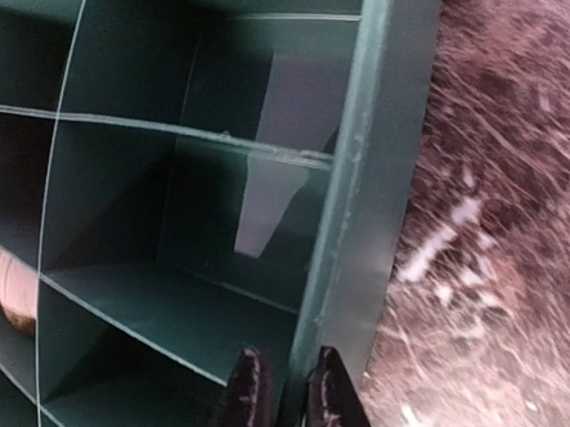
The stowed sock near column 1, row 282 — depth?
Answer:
19.3cm
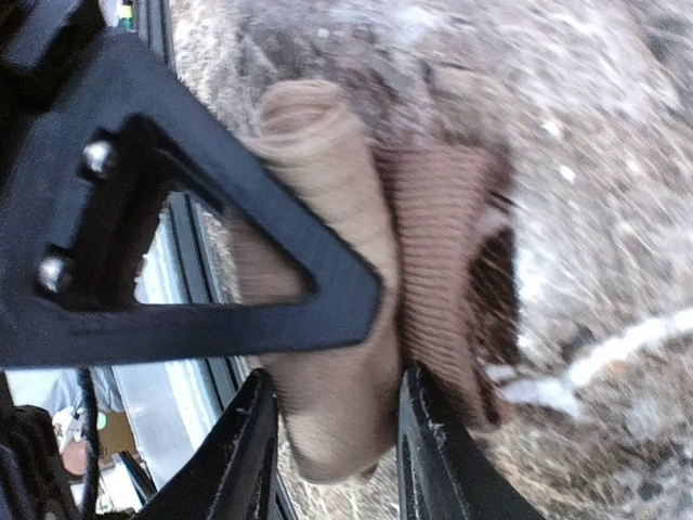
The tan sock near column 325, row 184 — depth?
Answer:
7.0cm
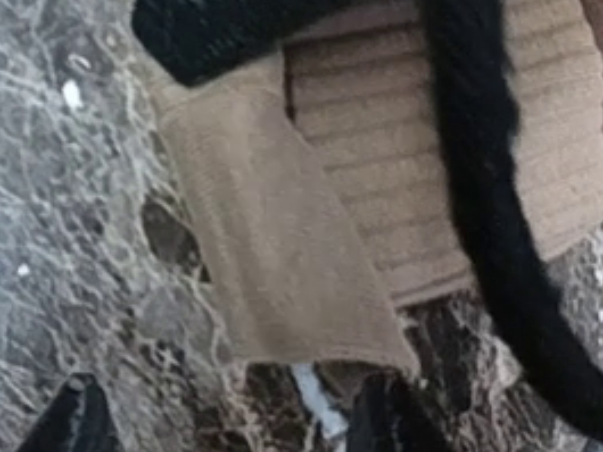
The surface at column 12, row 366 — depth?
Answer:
13.7cm
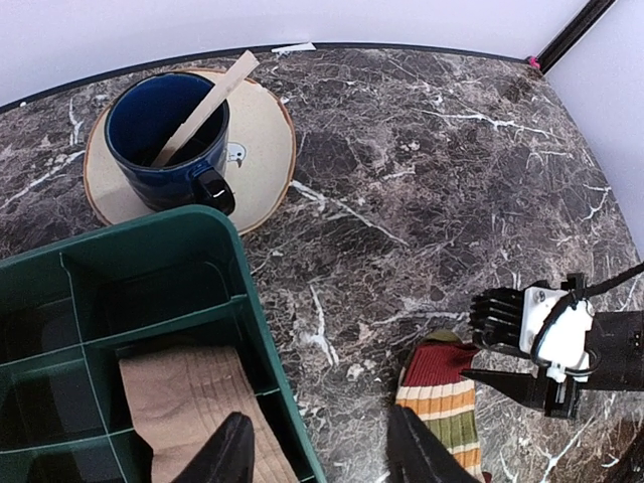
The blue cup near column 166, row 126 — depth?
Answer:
26.1cm
